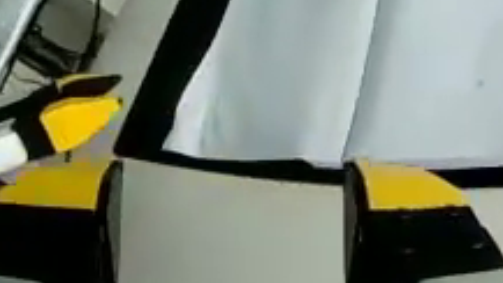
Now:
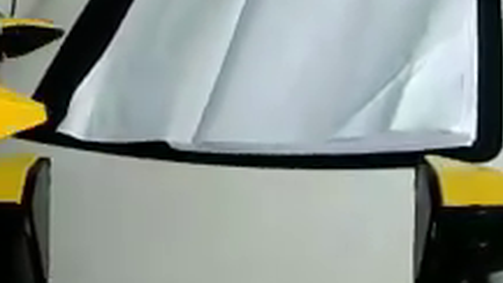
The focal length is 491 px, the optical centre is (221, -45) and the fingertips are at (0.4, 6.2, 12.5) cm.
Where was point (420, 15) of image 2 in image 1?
out of view
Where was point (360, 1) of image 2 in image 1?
out of view
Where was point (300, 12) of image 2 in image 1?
out of view
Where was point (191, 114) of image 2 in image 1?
[336, 119]
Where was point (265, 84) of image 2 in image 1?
[437, 69]
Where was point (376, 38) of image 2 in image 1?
out of view
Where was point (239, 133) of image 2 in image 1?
[412, 142]
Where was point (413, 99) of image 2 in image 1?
out of view
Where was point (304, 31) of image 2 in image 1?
out of view
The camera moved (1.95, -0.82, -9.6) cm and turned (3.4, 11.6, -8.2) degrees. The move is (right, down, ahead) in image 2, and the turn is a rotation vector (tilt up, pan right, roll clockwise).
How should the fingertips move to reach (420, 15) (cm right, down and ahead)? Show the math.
Match in image 1: out of view, so can't triangulate
Estimated depth: about 28.2 cm
Right of the camera: about 12.2 cm
Down from the camera: about 3.7 cm
From the fingertips = (right, down, depth) - fingertips = (12.2, 3.7, 28.2) - (0.4, 6.2, 12.5) = (11.8, -2.5, 15.7) cm
Between the fingers? no
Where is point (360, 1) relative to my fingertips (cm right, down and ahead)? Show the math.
Match in image 1: out of view, so can't triangulate
Estimated depth: about 32.5 cm
Right of the camera: about 9.5 cm
Down from the camera: about 3.2 cm
From the fingertips = (right, down, depth) - fingertips = (9.5, 3.2, 32.5) - (0.4, 6.2, 12.5) = (9.1, -3.0, 20.0) cm
Between the fingers? no
